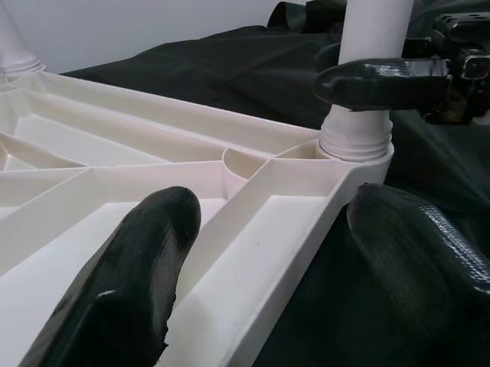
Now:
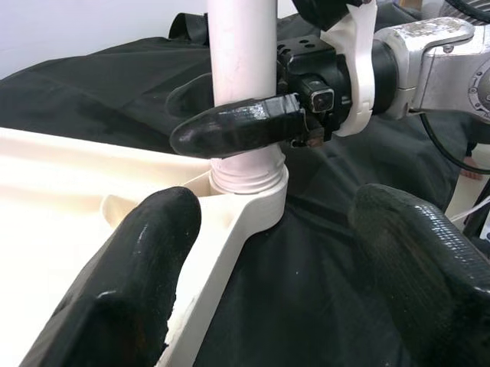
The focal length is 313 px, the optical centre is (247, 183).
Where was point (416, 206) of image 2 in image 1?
on the gripper
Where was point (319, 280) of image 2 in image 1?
hidden
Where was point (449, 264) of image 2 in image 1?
on the gripper
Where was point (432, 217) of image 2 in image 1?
on the gripper
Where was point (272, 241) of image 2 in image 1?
hidden
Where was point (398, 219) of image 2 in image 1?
on the gripper
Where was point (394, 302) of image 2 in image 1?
on the gripper
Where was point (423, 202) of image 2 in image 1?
on the gripper
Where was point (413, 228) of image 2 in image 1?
on the gripper
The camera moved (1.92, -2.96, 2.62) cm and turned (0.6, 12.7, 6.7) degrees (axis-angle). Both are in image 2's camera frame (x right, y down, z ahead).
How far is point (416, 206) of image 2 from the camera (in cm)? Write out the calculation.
Same point in image 1: it moves with the camera, so can't triangulate
Estimated depth ≈ 7.3 cm
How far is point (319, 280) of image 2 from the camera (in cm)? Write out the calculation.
Same point in image 1: hidden, so can't triangulate
Estimated depth ≈ 18.7 cm
